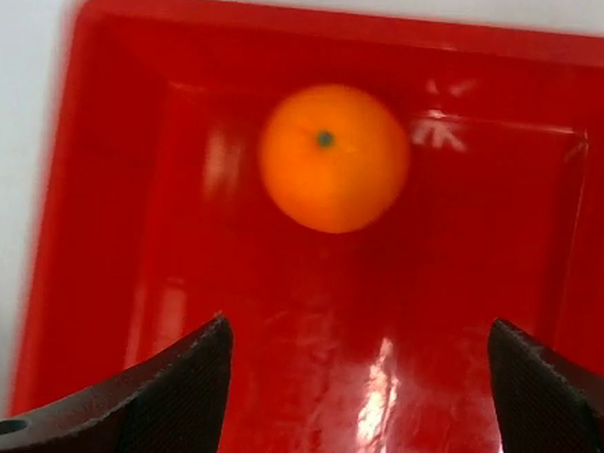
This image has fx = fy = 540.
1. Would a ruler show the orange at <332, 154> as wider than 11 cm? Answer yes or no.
no
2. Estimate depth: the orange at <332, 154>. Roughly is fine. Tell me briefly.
Somewhere near 25 cm.
